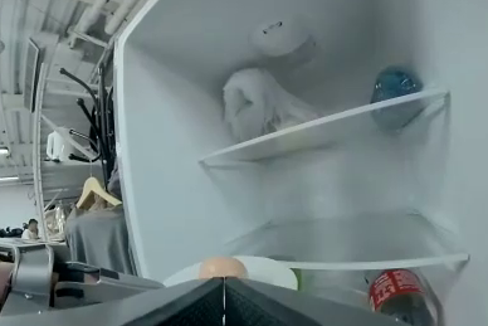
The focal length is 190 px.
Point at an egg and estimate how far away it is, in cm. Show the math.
Location: (219, 266)
Opposite edges: (200, 268), (244, 267)
Span in pixels = sqrt((244 - 200)^2 + (268 - 267)^2) = 44 px
Real span: about 4.7 cm
Depth = focal length * real span / span in pixels = 190 * 4.7 / 44 = 20.3 cm
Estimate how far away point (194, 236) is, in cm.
34.2
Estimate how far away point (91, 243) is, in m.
0.58
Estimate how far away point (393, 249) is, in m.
0.37
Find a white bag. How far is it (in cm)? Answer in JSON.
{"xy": [258, 107], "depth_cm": 39.4}
